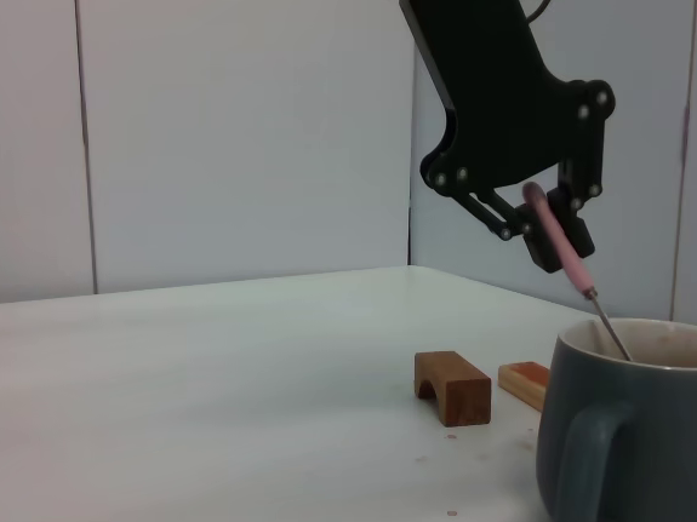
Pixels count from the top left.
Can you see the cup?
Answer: Yes.
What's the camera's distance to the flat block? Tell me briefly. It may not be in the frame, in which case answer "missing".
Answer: 48.8cm.
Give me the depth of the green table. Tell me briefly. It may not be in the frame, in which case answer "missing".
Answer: missing
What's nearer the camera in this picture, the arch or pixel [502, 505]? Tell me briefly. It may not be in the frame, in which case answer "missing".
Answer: Pixel [502, 505], by the look of it.
